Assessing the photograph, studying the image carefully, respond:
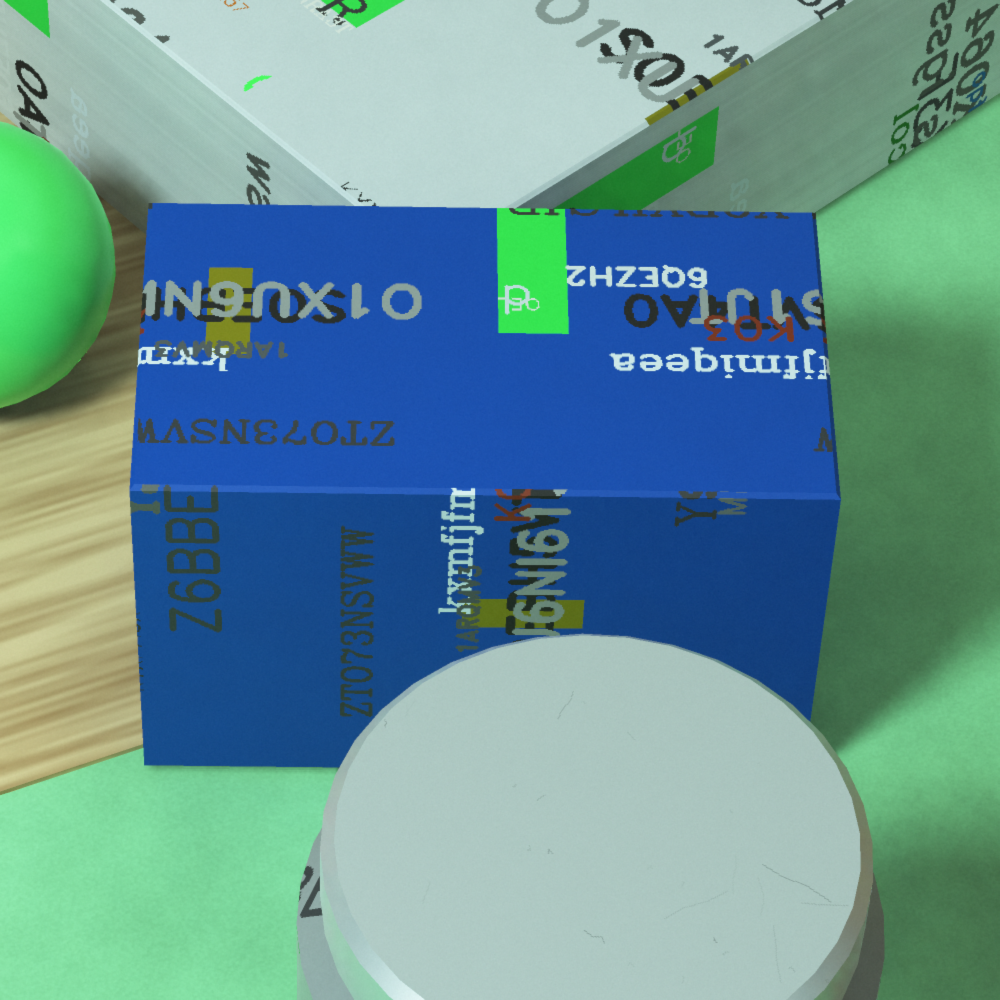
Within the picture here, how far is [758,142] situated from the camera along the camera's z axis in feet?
2.70

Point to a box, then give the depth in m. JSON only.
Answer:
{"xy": [466, 455], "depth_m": 0.704}

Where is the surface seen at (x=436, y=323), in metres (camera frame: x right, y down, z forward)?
(-0.011, -0.031, 0.724)

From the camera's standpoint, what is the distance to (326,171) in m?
0.78

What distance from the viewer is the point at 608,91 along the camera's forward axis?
2.605ft

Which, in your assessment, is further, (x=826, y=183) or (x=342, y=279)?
(x=826, y=183)

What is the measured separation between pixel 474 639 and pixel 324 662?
0.03 meters

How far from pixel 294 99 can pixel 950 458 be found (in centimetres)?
14.7

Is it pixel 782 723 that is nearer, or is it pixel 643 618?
pixel 782 723

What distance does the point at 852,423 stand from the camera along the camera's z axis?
818mm

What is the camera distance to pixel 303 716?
74.3 centimetres

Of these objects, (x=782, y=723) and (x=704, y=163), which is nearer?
(x=782, y=723)

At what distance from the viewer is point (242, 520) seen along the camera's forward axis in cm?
70.3

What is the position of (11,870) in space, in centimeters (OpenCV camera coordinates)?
(-8.8, 6.6, 73.8)

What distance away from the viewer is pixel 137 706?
76.3 cm

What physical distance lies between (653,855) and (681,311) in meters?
0.16

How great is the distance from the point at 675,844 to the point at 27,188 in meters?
0.24

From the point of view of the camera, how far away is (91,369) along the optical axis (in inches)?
32.28
